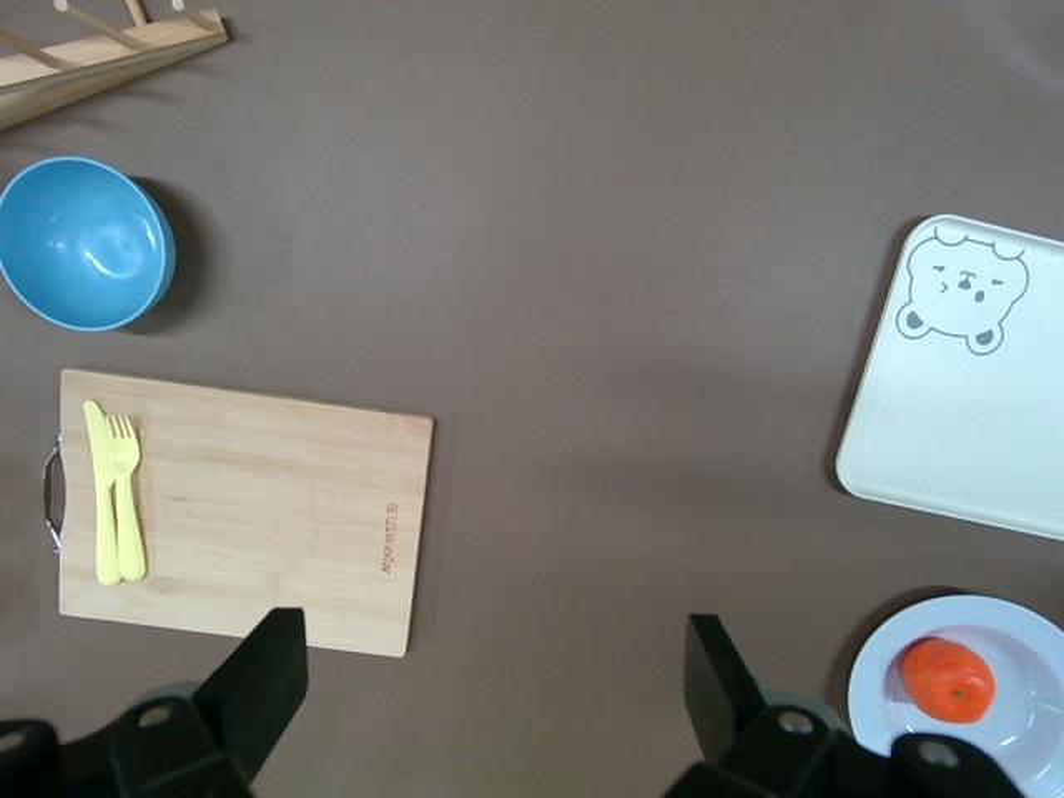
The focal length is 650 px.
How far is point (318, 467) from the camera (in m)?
0.585
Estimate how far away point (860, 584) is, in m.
0.636
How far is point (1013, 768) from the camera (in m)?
0.670
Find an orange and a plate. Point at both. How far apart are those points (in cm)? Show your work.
Orange: at (948, 680), depth ~ 61.8 cm
Plate: at (1021, 647), depth ~ 64.3 cm
Difference across the image ~ 9.2 cm
Depth difference = 64.3 - 61.8 = 2.5 cm
Distance = sqrt(difference across the image**2 + depth difference**2) = sqrt(9.2**2 + 2.5**2) = 9.5 cm
